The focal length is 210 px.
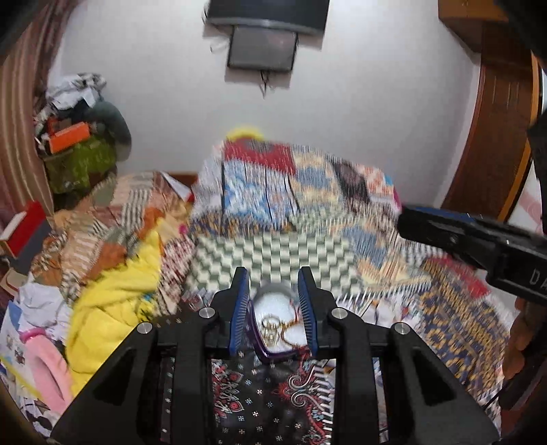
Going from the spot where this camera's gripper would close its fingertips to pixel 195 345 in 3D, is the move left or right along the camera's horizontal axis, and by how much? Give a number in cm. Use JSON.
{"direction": "left", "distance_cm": 2.7}

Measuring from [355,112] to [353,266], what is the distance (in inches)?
54.06

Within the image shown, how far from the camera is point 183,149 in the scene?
1315 mm

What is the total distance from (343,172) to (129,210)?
830mm

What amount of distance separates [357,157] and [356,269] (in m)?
1.438

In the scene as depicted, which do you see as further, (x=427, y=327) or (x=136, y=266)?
(x=136, y=266)

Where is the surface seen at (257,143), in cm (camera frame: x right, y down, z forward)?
(-5.8, -26.9, 70.0)

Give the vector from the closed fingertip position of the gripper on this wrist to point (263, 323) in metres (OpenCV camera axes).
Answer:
(-0.013, 0.084, 0.092)

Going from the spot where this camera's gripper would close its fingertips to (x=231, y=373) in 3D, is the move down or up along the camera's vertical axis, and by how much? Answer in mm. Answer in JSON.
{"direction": "down", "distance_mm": 136}

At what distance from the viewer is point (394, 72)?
1.086 metres

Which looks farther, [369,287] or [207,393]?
[369,287]

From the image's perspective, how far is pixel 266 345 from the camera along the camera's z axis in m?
0.193

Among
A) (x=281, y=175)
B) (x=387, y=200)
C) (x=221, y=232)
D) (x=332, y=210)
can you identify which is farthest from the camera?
(x=387, y=200)

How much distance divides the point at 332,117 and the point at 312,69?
0.374 metres

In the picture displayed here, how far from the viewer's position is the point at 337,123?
4.383 feet

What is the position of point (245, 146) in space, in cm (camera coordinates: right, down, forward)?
(-9.4, -24.5, 66.2)

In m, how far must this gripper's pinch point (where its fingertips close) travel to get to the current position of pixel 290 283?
0.173

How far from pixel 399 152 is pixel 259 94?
4.042 ft

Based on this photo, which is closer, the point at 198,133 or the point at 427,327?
the point at 427,327

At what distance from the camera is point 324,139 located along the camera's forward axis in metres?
1.406

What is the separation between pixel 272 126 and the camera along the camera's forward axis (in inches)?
51.78

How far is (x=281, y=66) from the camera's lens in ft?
3.315

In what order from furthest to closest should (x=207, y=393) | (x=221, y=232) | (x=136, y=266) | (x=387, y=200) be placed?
(x=387, y=200) > (x=221, y=232) > (x=136, y=266) > (x=207, y=393)

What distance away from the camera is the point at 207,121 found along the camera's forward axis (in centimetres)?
123.0

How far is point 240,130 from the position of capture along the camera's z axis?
4.287 feet

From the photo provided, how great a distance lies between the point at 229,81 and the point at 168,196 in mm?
846

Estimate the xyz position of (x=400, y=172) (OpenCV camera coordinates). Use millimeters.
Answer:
(1149, -437, 1632)
